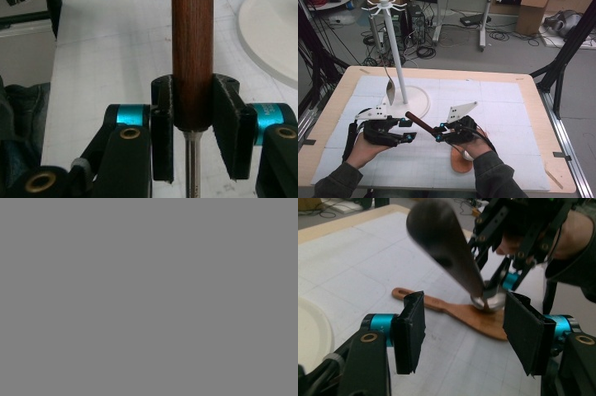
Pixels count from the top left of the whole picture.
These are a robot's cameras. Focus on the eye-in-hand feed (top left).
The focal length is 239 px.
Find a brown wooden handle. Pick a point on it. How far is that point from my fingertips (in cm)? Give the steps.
Where the fingertips would meet: pixel (187, 99), depth ≈ 11.2 cm
Brown wooden handle: pixel (192, 37), depth ≈ 8.8 cm
Ahead = object depth − fingertip depth = 8.8 − 11.2 = -2.4 cm
Right of the fingertips ≈ 0.0 cm
Down from the fingertips ≈ -2.4 cm
Distance = √(ahead² + right² + down²) = √((-2.4)² + 0.0² + (-2.4)²) = 3.4 cm
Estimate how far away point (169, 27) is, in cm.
32.4
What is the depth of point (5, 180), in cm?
26.2
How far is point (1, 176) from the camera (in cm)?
25.8
